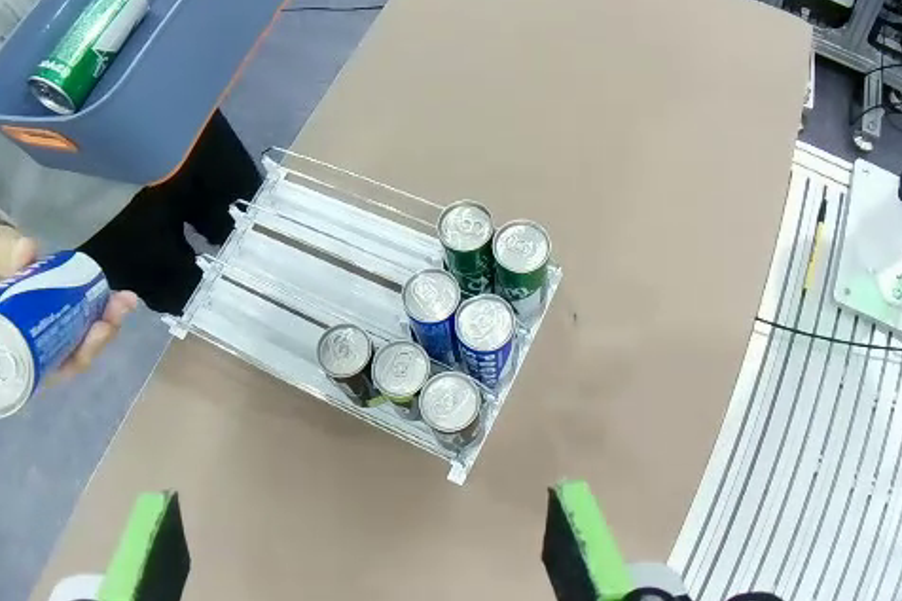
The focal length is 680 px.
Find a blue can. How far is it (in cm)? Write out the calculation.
Pixel: (484, 319)
Edges: (459, 341), (514, 341)
Size in the image = 514 - 459 = 55 px
True size ≈ 4.6 cm
Distance from the camera = focal length × true size / size in the image = 680 × 4.6 / 55 = 56.9 cm
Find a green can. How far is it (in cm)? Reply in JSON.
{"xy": [71, 72], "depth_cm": 53.5}
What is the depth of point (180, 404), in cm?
74.7
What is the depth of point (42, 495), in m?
1.681
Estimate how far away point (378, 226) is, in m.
0.782
